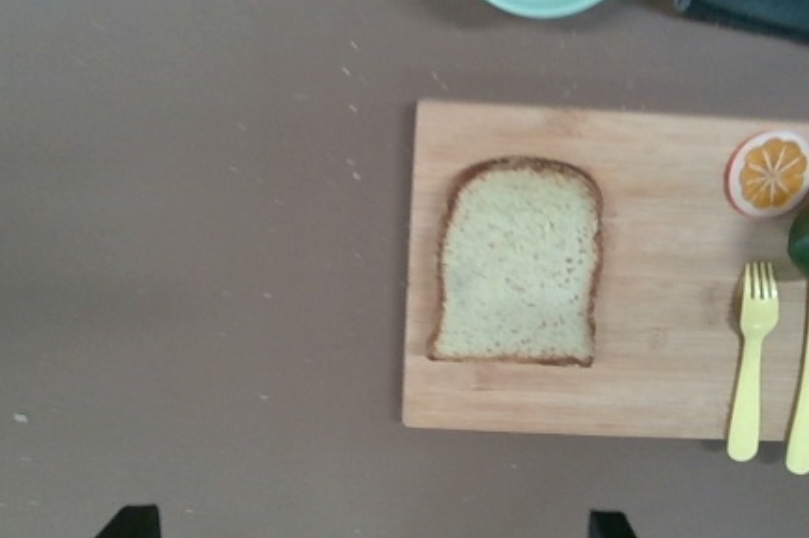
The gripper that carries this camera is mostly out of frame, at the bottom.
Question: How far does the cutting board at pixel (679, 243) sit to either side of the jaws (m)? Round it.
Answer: 0.18 meters to the right.

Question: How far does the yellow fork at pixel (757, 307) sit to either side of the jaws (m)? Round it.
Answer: 0.24 meters to the right.

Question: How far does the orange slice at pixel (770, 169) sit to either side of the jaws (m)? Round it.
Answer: 0.24 meters to the right.

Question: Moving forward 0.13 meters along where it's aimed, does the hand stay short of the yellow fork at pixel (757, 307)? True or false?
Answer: True

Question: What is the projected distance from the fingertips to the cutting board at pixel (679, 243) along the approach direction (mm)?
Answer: 329 millimeters along the approach axis.

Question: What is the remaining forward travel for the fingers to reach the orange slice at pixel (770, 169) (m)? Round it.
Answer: The orange slice at pixel (770, 169): 0.31 meters.

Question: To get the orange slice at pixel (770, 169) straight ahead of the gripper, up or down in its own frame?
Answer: Move the gripper up.

